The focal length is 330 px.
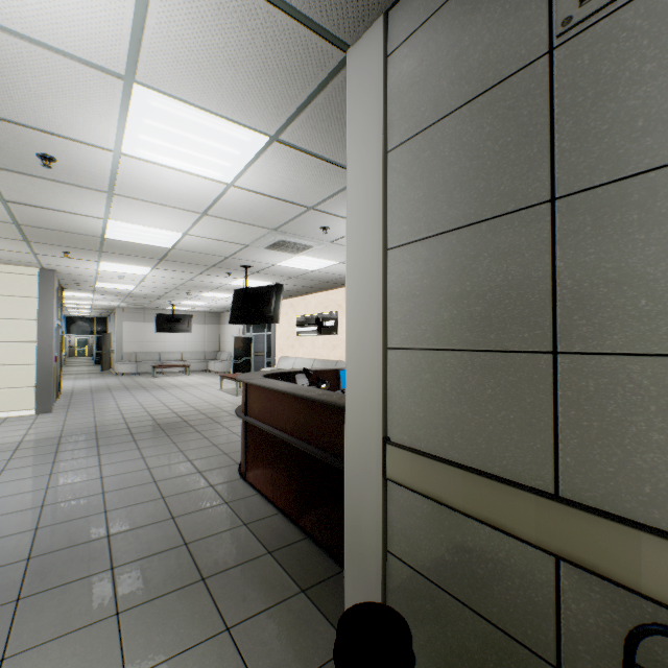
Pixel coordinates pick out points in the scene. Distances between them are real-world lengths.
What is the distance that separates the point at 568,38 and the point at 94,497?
4.88 m

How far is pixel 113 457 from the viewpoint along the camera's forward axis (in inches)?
186

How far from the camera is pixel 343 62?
1.97 meters

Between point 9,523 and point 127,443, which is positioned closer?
point 9,523

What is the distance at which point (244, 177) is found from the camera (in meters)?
3.35

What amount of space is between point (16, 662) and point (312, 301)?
33.3ft

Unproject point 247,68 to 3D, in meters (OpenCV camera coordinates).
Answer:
(-0.52, -1.60, 2.01)

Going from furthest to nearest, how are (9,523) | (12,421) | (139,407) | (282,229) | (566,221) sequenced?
(139,407) > (12,421) > (282,229) > (9,523) > (566,221)

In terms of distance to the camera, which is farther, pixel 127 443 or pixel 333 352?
pixel 333 352

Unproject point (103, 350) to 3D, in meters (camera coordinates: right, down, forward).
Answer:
(-12.28, 0.86, 17.83)

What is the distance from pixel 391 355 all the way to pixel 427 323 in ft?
0.84

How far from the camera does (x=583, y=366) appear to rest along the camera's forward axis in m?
0.99

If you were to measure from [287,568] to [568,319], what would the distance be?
8.15ft

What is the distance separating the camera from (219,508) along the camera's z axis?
3297 mm

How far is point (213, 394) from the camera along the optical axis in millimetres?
10516

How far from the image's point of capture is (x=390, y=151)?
5.40 ft

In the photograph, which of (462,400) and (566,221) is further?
(462,400)

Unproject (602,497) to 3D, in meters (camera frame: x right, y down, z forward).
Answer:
(0.76, 0.46, 0.95)

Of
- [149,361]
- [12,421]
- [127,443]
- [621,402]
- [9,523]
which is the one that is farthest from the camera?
[149,361]

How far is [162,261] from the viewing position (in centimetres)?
687

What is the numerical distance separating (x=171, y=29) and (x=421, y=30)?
1.30 metres

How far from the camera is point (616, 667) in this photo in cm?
92

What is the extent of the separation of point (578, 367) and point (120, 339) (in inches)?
750
